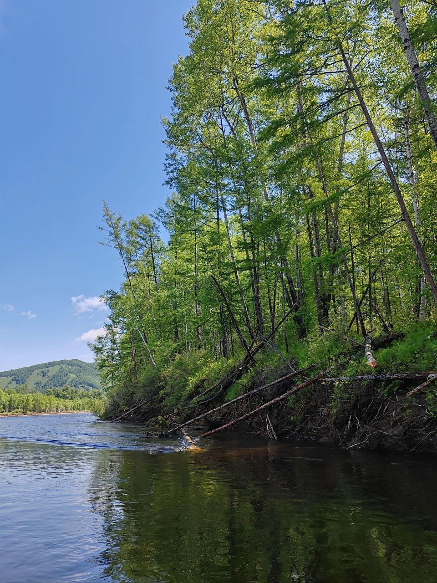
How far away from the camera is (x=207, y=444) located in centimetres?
1123

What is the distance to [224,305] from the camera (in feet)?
66.2

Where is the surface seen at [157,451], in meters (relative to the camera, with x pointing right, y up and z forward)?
(-1.84, -4.80, 10.38)

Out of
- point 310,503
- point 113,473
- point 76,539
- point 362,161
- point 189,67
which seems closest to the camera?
point 76,539

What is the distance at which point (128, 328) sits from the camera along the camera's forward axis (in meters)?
34.7

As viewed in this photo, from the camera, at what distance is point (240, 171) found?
1628 cm

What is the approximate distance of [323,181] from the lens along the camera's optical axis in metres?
11.7

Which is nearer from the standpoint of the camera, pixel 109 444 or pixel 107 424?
pixel 109 444

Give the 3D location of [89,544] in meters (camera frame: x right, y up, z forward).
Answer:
(-1.45, -2.84, 3.87)

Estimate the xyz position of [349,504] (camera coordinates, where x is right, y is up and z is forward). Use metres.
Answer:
(1.80, -2.93, 4.74)

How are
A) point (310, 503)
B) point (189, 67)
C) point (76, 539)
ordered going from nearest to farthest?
point (76, 539) < point (310, 503) < point (189, 67)

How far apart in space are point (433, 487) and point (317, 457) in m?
3.07

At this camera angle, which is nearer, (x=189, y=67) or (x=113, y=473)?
(x=113, y=473)

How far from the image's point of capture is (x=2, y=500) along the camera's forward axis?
223 inches

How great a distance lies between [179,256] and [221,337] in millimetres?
6822

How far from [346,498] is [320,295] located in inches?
386

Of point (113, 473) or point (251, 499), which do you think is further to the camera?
point (113, 473)

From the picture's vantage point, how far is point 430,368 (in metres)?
7.64

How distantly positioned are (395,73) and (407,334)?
30.0 ft

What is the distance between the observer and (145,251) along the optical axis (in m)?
33.9

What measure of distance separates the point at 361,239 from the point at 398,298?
5494 millimetres

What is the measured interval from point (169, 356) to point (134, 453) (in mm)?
17110

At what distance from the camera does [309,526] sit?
4016mm
